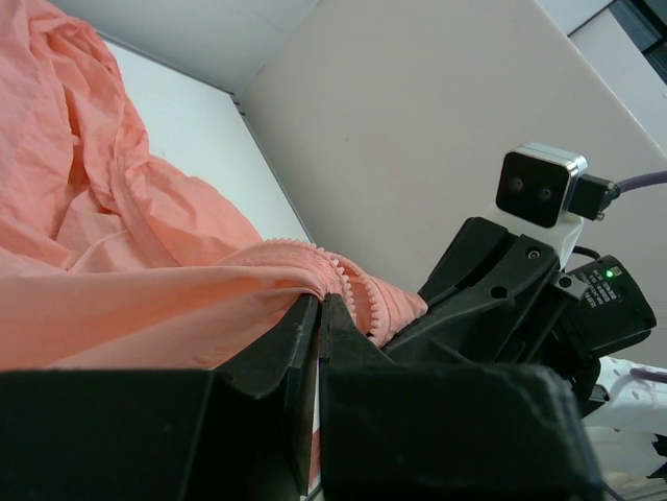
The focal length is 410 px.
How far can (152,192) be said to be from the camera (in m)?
0.443

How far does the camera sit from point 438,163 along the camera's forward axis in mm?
754

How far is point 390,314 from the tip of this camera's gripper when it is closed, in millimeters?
38

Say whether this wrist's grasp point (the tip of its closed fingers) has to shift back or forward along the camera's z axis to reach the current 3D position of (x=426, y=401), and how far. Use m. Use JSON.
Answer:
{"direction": "back", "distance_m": 0.117}

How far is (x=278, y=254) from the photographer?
0.156 meters

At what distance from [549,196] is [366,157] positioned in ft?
2.009

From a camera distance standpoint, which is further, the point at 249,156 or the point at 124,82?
the point at 249,156

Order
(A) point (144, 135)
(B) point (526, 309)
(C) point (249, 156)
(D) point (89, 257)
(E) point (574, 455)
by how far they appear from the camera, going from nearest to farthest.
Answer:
1. (E) point (574, 455)
2. (B) point (526, 309)
3. (D) point (89, 257)
4. (A) point (144, 135)
5. (C) point (249, 156)

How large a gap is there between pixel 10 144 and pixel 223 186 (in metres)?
0.333

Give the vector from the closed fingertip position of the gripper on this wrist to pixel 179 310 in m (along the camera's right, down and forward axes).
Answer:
(-0.054, 0.004, 0.004)

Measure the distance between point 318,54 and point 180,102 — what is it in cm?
31.7

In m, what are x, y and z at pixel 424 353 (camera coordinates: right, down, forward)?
(0.040, 0.045, 0.186)

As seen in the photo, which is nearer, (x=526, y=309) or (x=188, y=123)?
(x=526, y=309)

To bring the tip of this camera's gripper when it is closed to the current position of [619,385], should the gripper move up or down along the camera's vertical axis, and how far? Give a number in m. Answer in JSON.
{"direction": "down", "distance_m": 0.093}

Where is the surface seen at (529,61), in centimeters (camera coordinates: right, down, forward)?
(31.8, -32.0, 66.3)

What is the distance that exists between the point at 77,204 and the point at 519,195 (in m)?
0.384

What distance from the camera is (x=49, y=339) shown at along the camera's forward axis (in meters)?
0.168

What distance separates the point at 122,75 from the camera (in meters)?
0.603

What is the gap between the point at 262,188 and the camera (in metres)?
0.759

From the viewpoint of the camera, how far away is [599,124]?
0.621 metres

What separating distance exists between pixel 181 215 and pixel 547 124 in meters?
0.582

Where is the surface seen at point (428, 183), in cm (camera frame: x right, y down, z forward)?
(17.4, -13.7, 76.6)

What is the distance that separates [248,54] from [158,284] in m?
0.803

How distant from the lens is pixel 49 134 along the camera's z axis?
0.378m

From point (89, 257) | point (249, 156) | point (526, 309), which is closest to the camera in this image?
point (526, 309)

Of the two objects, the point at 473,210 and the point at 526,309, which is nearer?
the point at 526,309

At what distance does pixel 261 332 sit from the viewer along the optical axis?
0.145 m
